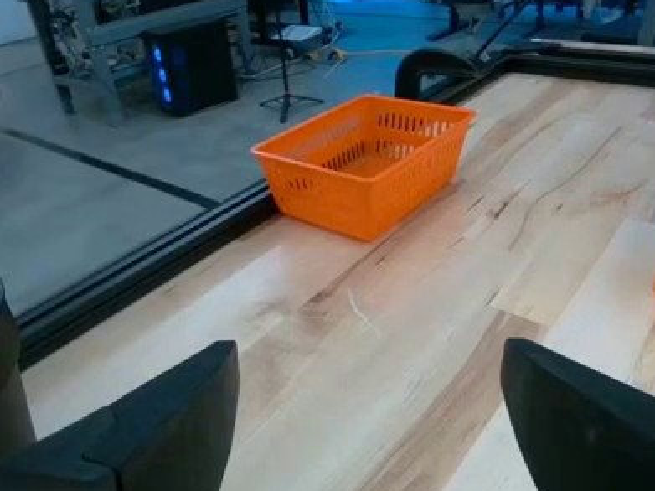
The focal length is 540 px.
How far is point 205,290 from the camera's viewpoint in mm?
355

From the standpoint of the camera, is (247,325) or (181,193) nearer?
(247,325)

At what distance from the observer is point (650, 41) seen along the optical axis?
1.58 meters

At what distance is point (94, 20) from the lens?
9.651ft

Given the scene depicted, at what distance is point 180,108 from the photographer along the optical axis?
325.5 cm

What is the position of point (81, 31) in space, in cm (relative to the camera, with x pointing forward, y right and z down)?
(293.2, -131.6, -114.2)

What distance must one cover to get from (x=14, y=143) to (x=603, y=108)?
327.8 cm

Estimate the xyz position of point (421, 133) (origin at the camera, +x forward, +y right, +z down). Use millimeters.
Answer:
(471, 80, -96)

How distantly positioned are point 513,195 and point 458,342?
18.5cm

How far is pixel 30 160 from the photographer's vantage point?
9.335ft

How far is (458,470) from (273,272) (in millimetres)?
184

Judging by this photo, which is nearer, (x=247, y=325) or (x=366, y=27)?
(x=247, y=325)

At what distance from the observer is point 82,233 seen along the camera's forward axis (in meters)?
2.13

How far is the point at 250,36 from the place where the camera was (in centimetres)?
374.8

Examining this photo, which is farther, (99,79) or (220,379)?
(99,79)

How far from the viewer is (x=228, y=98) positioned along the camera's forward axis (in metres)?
3.44

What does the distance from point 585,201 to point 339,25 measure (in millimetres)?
4254

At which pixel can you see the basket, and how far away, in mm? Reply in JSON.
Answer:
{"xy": [364, 163], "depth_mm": 496}
